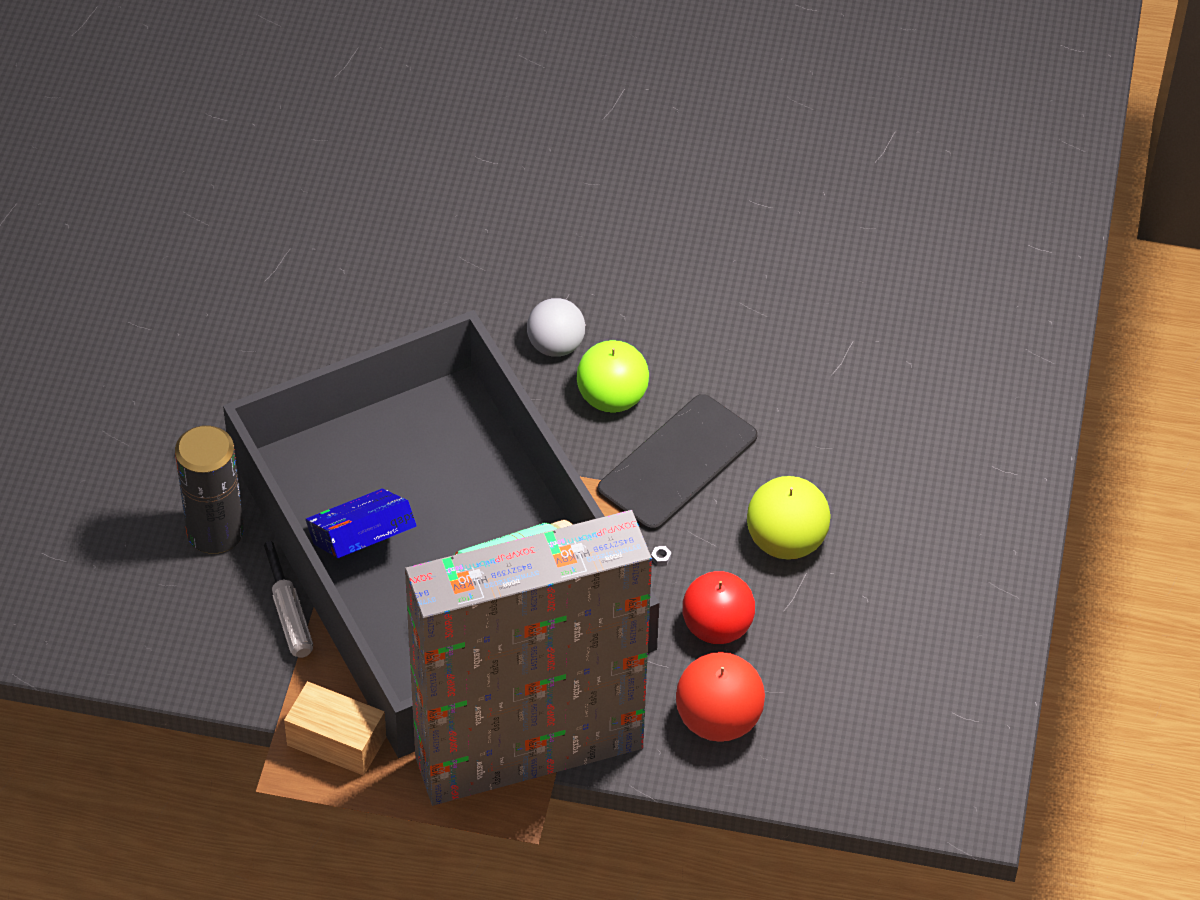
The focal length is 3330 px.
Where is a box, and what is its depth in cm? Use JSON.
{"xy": [360, 522], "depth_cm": 303.0}
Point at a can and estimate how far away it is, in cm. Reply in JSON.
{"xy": [209, 489], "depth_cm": 301.3}
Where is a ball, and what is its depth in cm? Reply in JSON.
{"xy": [556, 327], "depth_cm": 320.2}
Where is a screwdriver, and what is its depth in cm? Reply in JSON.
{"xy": [289, 608], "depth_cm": 303.5}
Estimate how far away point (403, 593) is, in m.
3.068
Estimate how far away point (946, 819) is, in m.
2.934
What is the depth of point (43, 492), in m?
3.137
